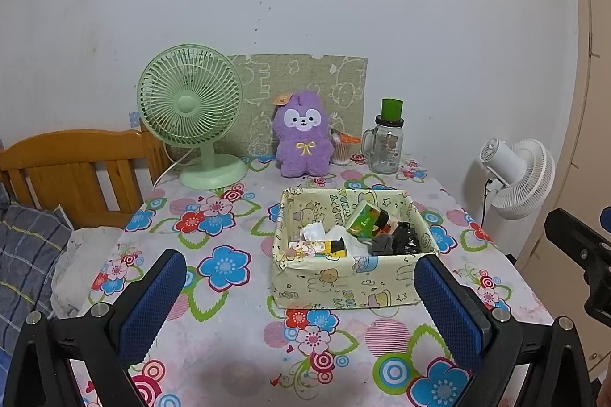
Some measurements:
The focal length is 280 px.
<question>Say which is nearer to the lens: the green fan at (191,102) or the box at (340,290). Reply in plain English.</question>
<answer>Going with the box.</answer>
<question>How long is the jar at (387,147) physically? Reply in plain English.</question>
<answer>I'd guess 190 mm.</answer>
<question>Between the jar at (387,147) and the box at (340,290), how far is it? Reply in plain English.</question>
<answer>About 435 mm.</answer>
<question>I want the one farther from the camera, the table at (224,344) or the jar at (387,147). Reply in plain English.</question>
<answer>That would be the jar.</answer>
